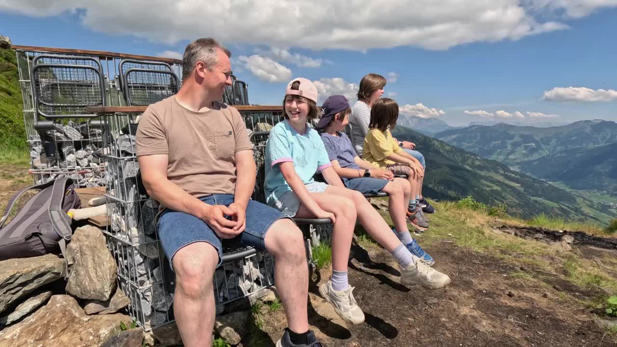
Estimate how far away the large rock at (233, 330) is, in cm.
289.1
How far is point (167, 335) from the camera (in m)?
2.771
